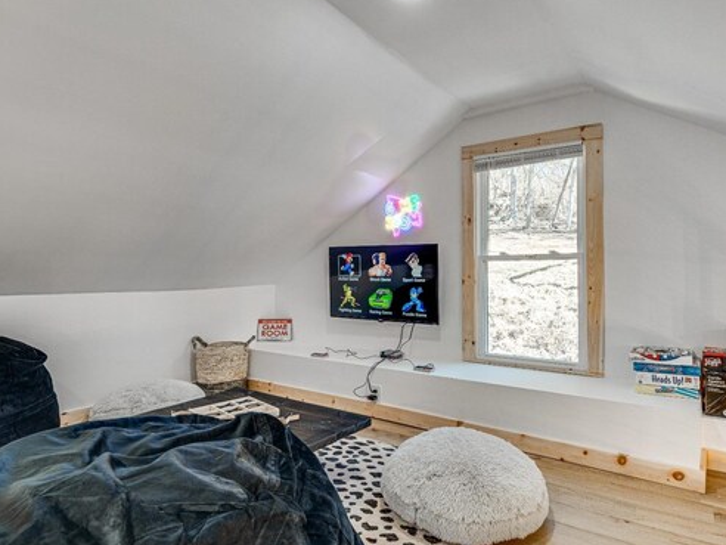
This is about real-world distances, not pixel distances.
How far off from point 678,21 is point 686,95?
3.10 feet

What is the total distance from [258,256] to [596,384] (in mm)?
2919

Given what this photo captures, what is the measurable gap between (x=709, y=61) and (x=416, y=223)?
8.02 feet

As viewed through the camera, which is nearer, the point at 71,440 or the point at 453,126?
the point at 71,440

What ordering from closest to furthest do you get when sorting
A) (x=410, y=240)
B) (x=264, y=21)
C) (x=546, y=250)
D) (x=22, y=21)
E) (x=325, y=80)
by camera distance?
(x=22, y=21)
(x=264, y=21)
(x=325, y=80)
(x=546, y=250)
(x=410, y=240)

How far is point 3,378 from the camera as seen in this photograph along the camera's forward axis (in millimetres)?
2704

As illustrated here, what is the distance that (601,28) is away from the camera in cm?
193

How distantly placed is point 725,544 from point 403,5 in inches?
111

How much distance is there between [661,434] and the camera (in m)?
2.49

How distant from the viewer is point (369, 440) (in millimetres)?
3191

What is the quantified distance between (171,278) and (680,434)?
12.3 feet

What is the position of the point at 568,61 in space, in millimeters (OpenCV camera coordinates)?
(1242, -1272, 2662)

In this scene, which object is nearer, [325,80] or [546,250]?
[325,80]

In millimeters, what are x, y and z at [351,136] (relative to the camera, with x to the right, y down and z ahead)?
(-70, -953, 3236)

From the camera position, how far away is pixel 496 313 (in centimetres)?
358

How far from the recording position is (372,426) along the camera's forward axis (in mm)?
3521

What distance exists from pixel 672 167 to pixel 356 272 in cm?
252

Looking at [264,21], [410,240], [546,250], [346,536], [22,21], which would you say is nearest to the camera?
[346,536]

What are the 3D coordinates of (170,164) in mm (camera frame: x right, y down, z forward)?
(-1082, -614, 2707)

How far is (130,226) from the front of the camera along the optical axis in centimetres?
308

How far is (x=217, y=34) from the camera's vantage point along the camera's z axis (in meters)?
2.10

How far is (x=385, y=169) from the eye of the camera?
12.5 ft
